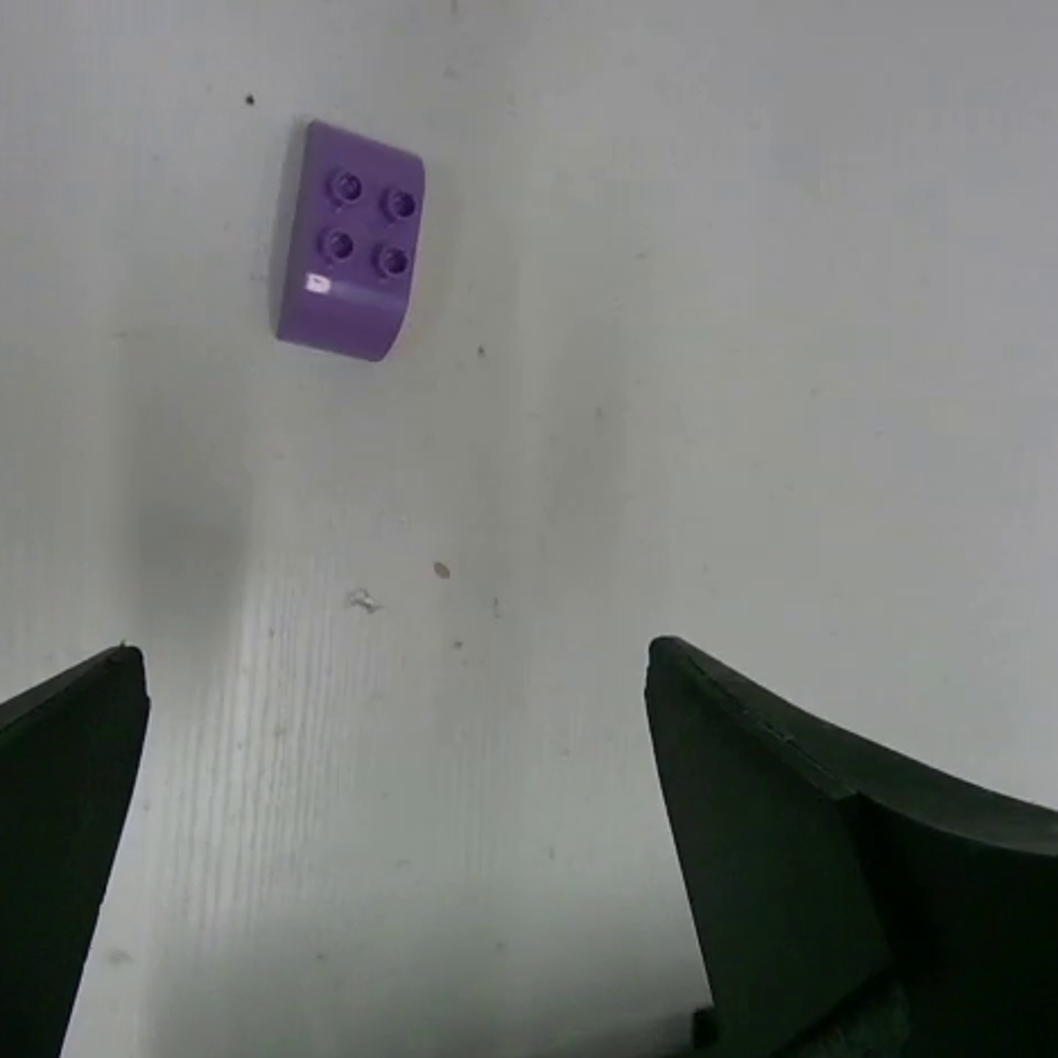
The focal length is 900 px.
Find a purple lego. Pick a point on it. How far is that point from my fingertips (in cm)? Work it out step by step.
Where the fingertips would meet: pixel (395, 664), depth ≈ 14.9 cm
Purple lego: pixel (360, 191), depth ≈ 24.0 cm
Ahead = object depth - fingertip depth = 24.0 - 14.9 = 9.1 cm
Right of the fingertips ≈ -1.3 cm
Down from the fingertips ≈ -11.6 cm
Straight-line distance = √(ahead² + right² + down²) = √(9.1² + (-1.3)² + (-11.6)²) = 14.8 cm
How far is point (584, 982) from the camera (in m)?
0.312
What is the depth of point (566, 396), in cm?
29.6
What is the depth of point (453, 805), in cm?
28.6
